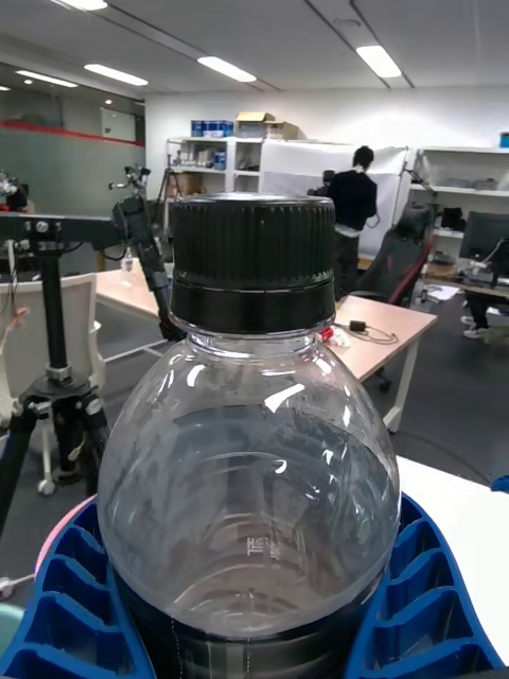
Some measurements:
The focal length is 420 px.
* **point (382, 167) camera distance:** 5.64 metres
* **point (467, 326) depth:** 4.49 metres
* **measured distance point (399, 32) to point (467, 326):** 3.14 metres
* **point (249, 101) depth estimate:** 6.96 metres
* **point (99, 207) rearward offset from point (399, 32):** 2.82 metres
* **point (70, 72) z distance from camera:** 6.34 metres
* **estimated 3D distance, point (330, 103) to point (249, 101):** 1.38 metres
